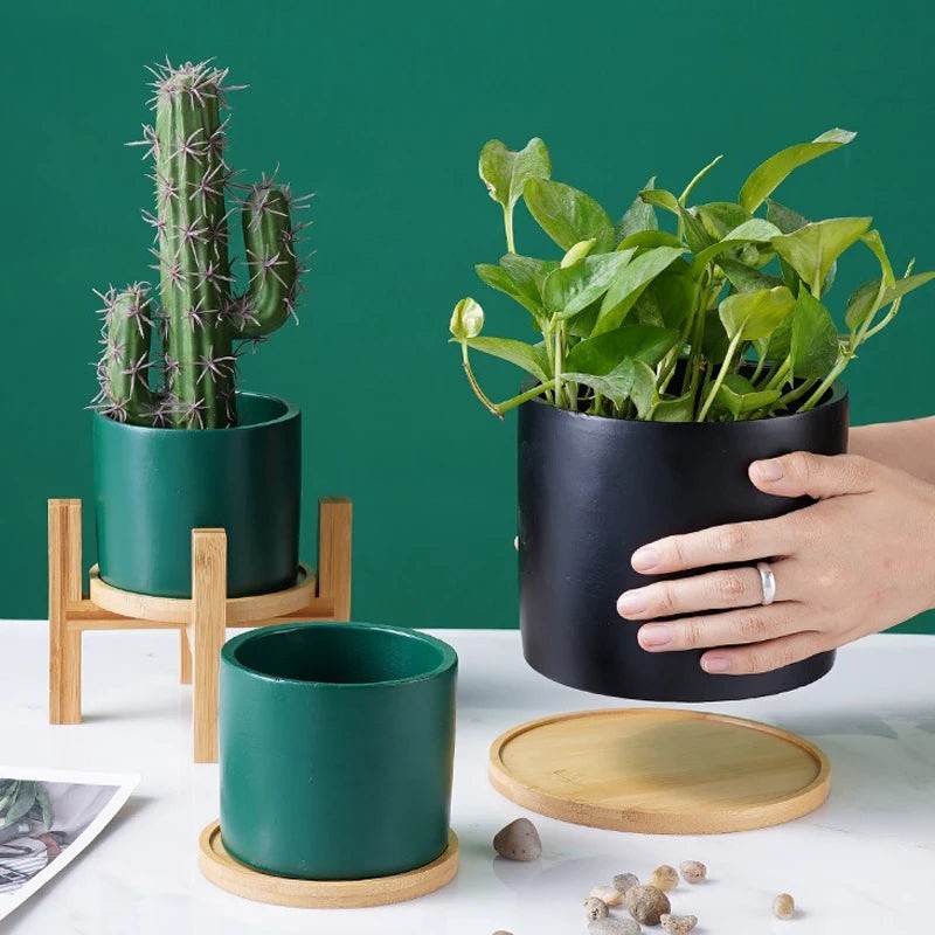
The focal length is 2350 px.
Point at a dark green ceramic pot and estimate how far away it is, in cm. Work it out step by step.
Pixel: (336, 749)
Edge pixels: (329, 878), (343, 623)
Size in pixels = √((343 - 329)² + (878 - 623)²) = 255 px
True size ≈ 10.9 cm
Distance from the camera = focal length × true size / size in pixels = 2350 × 10.9 / 255 = 100.5 cm
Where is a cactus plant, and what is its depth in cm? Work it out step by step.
Pixel: (195, 268)
Edge pixels: (178, 426), (220, 71)
Size in pixels = √((220 - 178)² + (426 - 71)²) = 357 px
True size ≈ 18.1 cm
Distance from the camera = focal length × true size / size in pixels = 2350 × 18.1 / 357 = 119.1 cm
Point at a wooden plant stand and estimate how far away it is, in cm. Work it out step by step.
Pixel: (182, 613)
Edge pixels: (49, 634), (348, 580)
Size in pixels = √((348 - 49)² + (634 - 580)²) = 304 px
True size ≈ 15.6 cm
Distance from the camera = focal length × true size / size in pixels = 2350 × 15.6 / 304 = 120.6 cm
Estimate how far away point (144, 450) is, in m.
1.178
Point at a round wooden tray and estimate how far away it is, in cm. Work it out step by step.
Pixel: (660, 771)
Edge pixels: (490, 762), (829, 778)
Size in pixels = √((829 - 490)² + (778 - 762)²) = 339 px
True size ≈ 16.5 cm
Distance from the camera = focal length × true size / size in pixels = 2350 × 16.5 / 339 = 114.4 cm
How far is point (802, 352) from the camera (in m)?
1.057
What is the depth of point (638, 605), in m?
1.064
